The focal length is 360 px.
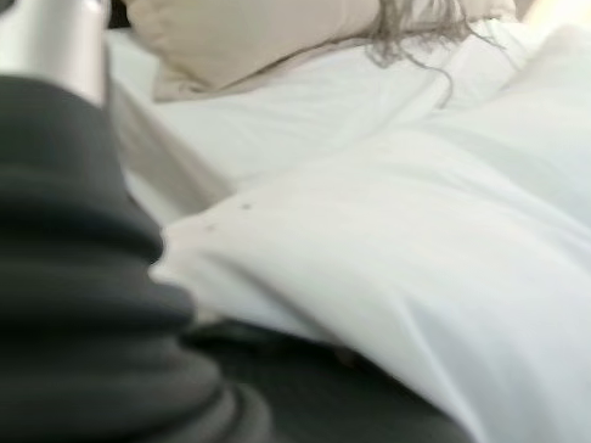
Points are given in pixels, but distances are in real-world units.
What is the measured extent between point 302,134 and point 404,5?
0.574 m

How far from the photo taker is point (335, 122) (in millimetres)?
578

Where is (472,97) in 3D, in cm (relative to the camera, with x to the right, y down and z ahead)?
(35.3, -25.1, 78.0)

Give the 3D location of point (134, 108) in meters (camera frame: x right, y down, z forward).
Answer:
(-0.248, -0.175, 0.531)

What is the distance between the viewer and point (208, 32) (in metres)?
0.557

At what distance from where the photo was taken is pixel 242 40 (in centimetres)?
58.1

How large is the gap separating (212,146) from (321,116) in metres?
0.193

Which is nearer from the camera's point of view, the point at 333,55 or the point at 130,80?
the point at 130,80

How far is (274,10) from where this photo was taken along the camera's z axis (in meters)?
0.622

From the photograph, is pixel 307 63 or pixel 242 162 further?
pixel 307 63

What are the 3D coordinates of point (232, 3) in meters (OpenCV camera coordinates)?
(-0.101, -0.356, 0.573)

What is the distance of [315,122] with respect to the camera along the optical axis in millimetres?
566

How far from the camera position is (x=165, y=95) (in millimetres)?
530

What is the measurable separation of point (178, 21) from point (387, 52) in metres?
0.496

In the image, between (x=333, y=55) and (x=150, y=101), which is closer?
(x=150, y=101)

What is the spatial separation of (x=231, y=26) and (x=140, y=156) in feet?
0.844

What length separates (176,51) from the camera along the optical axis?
1.825ft

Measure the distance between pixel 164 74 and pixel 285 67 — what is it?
0.741 feet

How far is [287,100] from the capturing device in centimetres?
59.3

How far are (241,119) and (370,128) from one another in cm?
20.3

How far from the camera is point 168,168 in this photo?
525 mm
